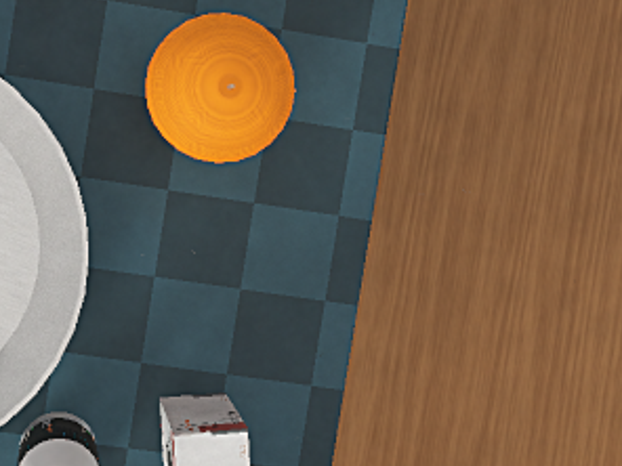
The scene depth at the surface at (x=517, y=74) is 164.9 centimeters.
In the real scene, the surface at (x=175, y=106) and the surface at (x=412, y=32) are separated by 97.8 centimeters, point to point.
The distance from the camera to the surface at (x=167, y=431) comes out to 71.3 centimeters.
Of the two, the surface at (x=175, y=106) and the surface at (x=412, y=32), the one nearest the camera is the surface at (x=175, y=106).
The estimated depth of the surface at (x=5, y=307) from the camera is 72.9 centimeters.
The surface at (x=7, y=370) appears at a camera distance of 71.7 centimeters.
